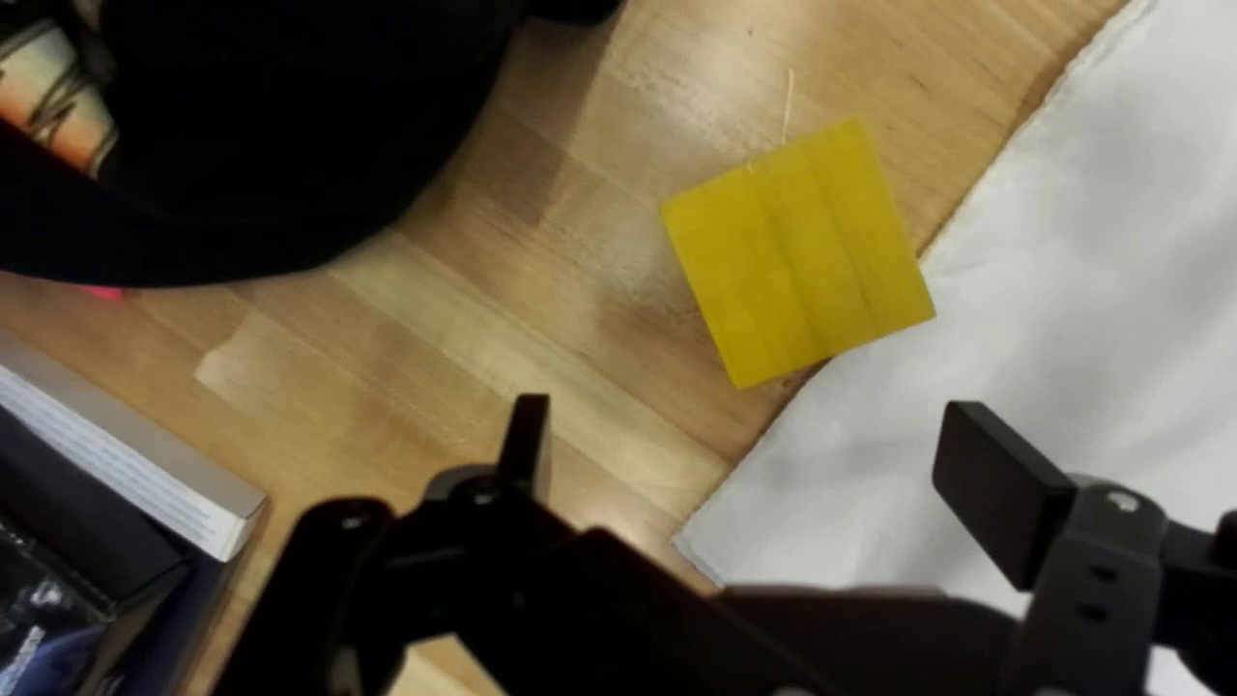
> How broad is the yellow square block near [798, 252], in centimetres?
5.0
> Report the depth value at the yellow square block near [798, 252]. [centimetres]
16.5
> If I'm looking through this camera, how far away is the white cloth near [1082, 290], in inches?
7.9
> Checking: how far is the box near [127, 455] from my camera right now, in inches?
9.8
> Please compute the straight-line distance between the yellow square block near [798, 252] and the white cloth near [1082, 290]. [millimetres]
97
